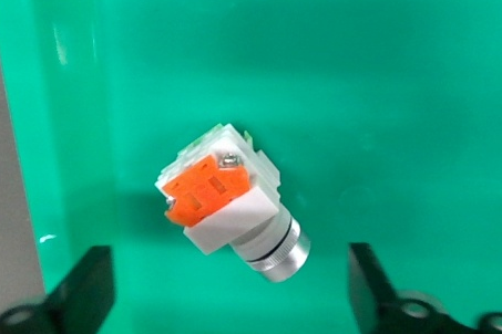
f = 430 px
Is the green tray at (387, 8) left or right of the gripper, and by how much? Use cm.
Right 5.8 cm.
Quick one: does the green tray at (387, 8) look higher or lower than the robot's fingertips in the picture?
Higher.
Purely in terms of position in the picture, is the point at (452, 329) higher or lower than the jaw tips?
Lower.
